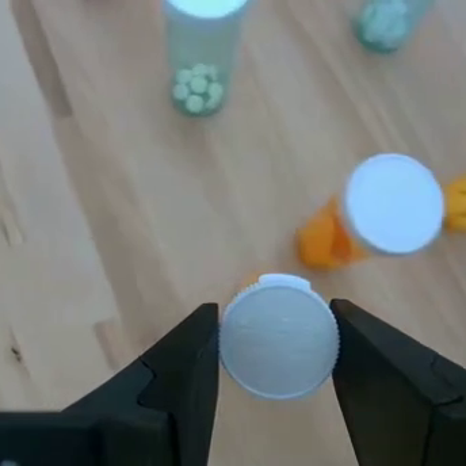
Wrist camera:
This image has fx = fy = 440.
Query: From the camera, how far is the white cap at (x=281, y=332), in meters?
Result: about 0.094 meters
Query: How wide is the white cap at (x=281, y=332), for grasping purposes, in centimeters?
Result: about 2.6 centimeters
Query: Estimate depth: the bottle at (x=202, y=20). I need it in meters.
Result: about 0.115 meters
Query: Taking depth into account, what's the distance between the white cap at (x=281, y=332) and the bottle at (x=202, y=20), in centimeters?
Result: about 8.2 centimeters
